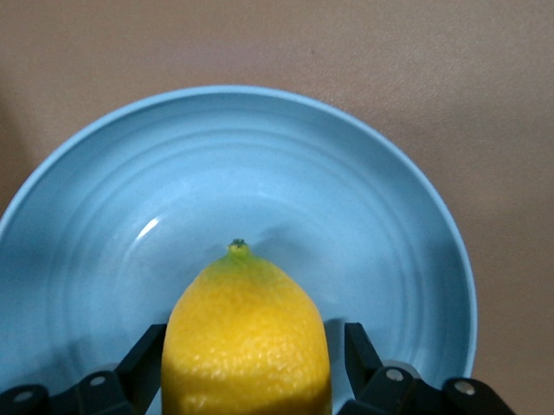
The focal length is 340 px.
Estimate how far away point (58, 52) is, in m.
0.14
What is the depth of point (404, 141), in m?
0.15
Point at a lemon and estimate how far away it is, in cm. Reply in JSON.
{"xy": [245, 343], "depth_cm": 9.7}
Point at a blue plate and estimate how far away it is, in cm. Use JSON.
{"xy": [183, 172], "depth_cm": 13.9}
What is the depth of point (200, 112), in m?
0.13
